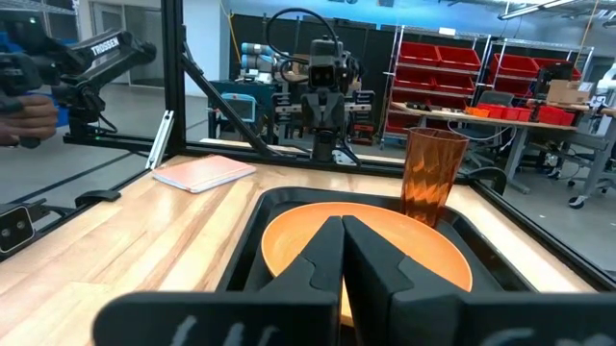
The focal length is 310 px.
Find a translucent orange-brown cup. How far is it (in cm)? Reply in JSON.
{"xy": [435, 145], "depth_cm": 45.2}
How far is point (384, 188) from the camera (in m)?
0.670
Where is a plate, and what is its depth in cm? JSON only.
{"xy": [420, 241], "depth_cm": 43.1}
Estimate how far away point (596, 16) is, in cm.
406.4
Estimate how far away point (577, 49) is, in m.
4.025
